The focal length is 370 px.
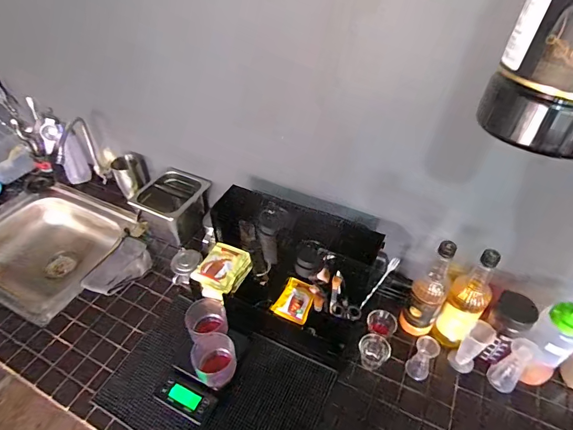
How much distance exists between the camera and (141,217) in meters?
1.153

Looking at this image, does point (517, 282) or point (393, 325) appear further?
point (393, 325)

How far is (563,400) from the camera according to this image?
0.772 metres

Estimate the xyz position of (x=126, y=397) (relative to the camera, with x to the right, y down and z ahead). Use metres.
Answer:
(-0.342, 0.390, 0.782)

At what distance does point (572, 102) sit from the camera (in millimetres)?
201

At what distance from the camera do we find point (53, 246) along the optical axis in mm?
1305

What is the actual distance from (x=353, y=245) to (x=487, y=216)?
0.947 ft

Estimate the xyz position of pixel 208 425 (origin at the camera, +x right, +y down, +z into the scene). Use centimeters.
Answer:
(-15.5, 41.6, 72.8)

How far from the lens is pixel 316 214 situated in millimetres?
864

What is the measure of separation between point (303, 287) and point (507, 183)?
0.458m

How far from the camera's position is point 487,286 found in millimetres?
747

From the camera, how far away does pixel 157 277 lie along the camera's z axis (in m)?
0.994

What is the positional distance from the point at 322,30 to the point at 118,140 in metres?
0.705

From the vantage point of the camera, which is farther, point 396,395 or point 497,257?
point 396,395

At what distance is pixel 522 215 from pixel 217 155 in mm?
736

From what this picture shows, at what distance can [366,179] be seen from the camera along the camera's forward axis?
32.65 inches

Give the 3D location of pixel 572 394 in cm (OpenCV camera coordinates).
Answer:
(59.1, 37.0, 77.0)

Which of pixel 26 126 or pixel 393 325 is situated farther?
pixel 26 126

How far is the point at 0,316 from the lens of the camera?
0.975 meters

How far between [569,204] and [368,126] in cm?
37.7

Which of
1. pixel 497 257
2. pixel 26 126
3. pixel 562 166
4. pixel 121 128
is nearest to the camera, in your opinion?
pixel 562 166

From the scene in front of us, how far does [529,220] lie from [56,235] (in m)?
1.413

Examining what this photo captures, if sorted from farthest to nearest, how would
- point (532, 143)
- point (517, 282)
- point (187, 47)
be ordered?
point (187, 47) → point (517, 282) → point (532, 143)
